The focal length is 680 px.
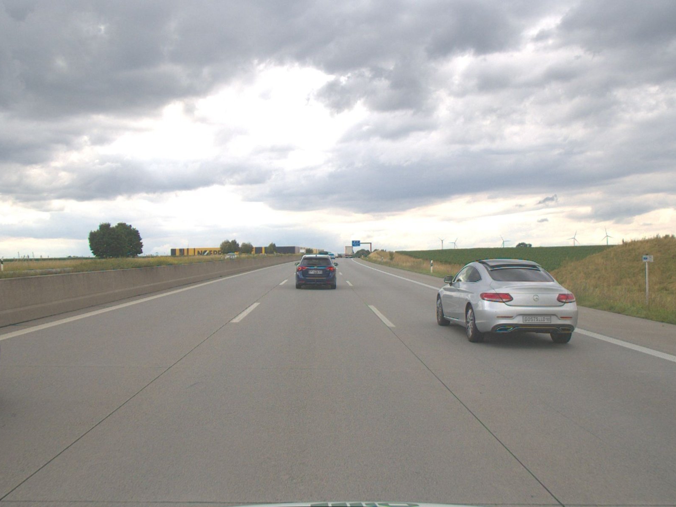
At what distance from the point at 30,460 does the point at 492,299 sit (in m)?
7.71

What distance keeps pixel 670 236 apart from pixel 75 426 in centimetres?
6342

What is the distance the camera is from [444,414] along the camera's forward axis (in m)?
6.60

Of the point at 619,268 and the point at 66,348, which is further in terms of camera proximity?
the point at 619,268

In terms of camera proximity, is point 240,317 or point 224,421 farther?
point 240,317

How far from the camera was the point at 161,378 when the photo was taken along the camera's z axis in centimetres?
836

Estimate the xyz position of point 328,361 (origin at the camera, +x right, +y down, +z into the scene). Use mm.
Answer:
(-137, 1472, 9779)

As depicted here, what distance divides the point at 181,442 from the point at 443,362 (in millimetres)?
5013

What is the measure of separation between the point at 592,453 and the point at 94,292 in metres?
16.6

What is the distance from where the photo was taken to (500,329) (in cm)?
1068

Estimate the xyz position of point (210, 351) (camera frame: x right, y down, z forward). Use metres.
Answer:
(-2.00, 1.47, 10.67)

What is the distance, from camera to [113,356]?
10.0 metres

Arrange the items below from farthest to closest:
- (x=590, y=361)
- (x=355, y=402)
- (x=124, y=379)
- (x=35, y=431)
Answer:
(x=590, y=361) > (x=124, y=379) > (x=355, y=402) > (x=35, y=431)

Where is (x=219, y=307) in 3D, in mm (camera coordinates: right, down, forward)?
(-3313, 1432, 18974)

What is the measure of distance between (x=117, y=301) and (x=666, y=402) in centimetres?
1692

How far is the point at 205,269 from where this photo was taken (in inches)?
1512

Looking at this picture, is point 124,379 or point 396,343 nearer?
point 124,379

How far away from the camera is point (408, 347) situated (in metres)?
11.3

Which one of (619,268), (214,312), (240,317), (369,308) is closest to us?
(240,317)

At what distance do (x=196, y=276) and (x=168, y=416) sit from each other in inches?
1154

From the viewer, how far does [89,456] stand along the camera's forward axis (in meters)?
5.14

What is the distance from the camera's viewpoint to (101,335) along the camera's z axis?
1235 centimetres

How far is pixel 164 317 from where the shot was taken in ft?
51.6
